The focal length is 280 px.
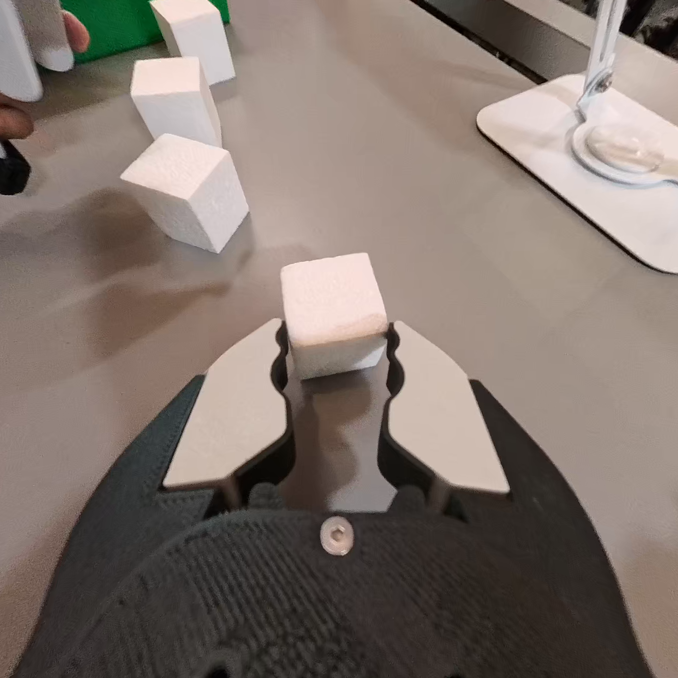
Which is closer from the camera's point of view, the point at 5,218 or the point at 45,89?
the point at 5,218

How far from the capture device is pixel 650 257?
213 mm

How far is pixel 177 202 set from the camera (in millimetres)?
174

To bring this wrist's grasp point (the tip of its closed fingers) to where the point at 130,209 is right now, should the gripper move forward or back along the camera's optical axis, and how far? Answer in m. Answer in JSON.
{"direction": "forward", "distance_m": 0.085}

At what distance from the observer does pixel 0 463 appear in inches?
6.13

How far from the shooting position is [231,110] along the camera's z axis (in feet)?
0.929

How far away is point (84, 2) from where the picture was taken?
0.278 meters

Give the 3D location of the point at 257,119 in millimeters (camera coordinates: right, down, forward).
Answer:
(-80, -215, 279)

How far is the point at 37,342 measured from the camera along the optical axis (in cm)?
18.4

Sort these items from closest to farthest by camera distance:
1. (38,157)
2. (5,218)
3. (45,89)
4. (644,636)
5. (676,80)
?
(644,636) → (5,218) → (38,157) → (45,89) → (676,80)

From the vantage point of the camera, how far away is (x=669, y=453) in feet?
0.534

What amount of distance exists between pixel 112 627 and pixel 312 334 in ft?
0.340

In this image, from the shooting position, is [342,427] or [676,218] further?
[676,218]

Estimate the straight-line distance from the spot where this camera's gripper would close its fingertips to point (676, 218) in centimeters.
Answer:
29.9

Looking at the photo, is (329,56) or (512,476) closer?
(512,476)

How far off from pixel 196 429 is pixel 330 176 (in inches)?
9.58

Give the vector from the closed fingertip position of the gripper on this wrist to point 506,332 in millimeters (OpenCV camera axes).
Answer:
(113, 2, 46)

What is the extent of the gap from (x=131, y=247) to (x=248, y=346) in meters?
0.180

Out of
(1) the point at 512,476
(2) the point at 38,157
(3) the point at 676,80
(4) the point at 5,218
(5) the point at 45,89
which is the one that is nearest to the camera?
(1) the point at 512,476

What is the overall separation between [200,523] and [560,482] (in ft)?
0.254

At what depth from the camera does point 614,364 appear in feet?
0.602

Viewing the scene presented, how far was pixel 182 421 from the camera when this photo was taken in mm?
76

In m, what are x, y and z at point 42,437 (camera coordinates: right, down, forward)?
(-0.168, 0.056, 0.161)

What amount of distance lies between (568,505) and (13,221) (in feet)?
1.206

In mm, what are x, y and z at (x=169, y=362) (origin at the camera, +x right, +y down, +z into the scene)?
(-108, 15, 180)

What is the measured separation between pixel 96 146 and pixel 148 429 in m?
0.323

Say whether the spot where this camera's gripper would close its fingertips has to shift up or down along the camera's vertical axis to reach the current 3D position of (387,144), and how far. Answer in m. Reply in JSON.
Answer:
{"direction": "up", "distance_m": 0.175}
